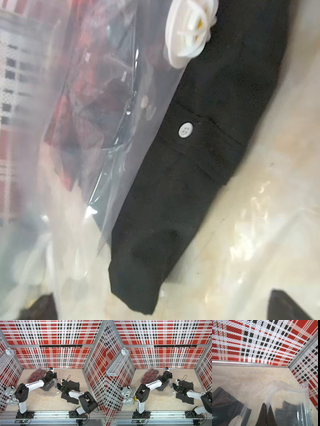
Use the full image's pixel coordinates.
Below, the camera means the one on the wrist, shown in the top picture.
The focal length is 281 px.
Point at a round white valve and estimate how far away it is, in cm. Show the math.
Location: (191, 18)
Edge pixels: (168, 8), (213, 24)
Apparent size = √((213 - 168)² + (24 - 8)²) = 48 px
True size ≈ 2.8 cm
Depth = focal length × true size / apparent size = 281 × 2.8 / 48 = 16.4 cm
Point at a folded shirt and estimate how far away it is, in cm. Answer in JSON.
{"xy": [211, 136], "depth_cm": 18.3}
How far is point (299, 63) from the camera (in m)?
0.169
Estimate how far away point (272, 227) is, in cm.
17.0
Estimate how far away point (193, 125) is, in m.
0.187
